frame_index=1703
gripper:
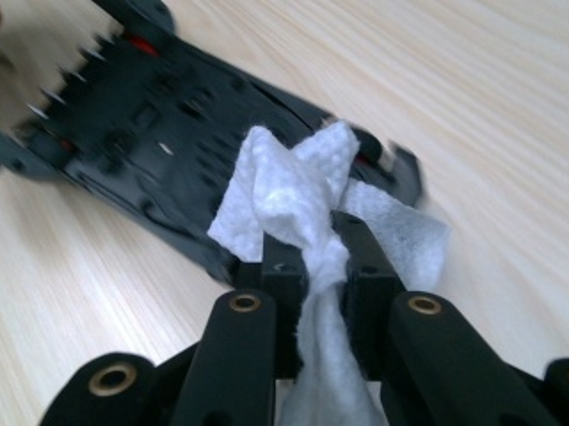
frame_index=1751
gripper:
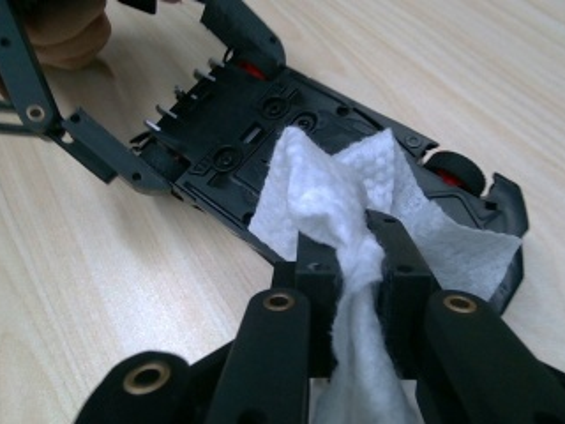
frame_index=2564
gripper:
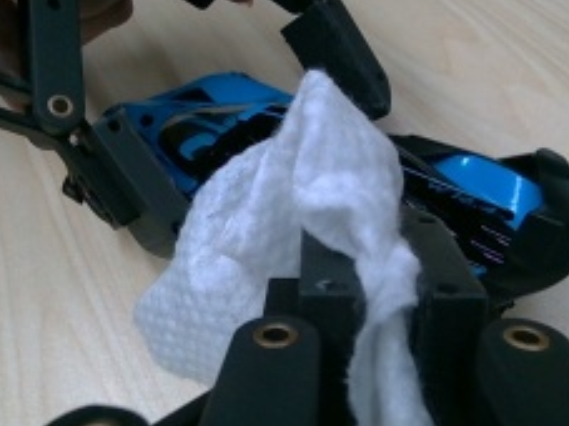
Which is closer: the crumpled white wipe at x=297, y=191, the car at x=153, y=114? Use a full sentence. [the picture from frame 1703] Of the crumpled white wipe at x=297, y=191 and the car at x=153, y=114, nearest the camera position is the crumpled white wipe.
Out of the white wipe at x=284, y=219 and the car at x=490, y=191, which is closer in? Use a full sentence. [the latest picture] Comparing the white wipe at x=284, y=219 with the car at x=490, y=191, the nearer to the camera is the white wipe.
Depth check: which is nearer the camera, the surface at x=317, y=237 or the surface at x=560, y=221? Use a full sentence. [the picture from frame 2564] Of the surface at x=317, y=237 and the surface at x=560, y=221, the shallower in depth is the surface at x=317, y=237.
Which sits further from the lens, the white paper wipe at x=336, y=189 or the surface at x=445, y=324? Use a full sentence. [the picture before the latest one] Between the surface at x=445, y=324 and the white paper wipe at x=336, y=189, the greater distance from the camera belongs to the white paper wipe at x=336, y=189.
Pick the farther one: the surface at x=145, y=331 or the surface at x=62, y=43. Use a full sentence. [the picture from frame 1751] Of the surface at x=145, y=331 and the surface at x=62, y=43, the more distant from the viewpoint is the surface at x=62, y=43.
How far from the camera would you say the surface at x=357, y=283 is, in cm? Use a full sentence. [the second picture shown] The surface at x=357, y=283 lies at roughly 8.1 cm from the camera.
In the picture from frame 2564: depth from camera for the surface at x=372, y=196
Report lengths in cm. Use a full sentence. Judging by eye, the surface at x=372, y=196 is 8.7 cm from the camera.
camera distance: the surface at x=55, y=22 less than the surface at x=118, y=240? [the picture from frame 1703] No
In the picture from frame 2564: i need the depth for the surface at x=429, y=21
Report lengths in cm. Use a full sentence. The camera is separated from the surface at x=429, y=21 by 23.0 cm.
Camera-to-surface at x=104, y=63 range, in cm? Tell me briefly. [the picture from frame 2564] The surface at x=104, y=63 sits 24.9 cm from the camera.
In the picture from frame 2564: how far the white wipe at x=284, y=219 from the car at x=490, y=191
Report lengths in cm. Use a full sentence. A straight line from the white wipe at x=284, y=219 to the car at x=490, y=191 would be 7.2 cm long.
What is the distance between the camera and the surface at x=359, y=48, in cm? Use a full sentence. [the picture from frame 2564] The distance between the lens and the surface at x=359, y=48 is 16.9 cm.
